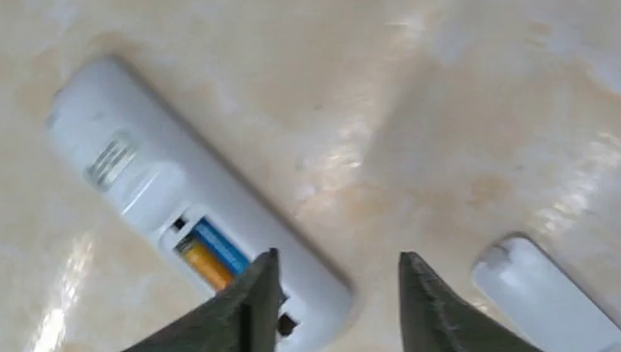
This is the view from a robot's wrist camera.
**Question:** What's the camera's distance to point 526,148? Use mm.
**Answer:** 190 mm

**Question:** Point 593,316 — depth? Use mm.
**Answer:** 197 mm

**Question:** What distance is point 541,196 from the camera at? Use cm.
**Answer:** 19.2 cm

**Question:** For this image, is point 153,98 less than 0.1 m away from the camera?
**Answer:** no

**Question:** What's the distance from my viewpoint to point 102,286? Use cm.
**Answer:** 25.7 cm

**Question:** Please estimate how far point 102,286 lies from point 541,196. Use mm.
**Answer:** 196 mm

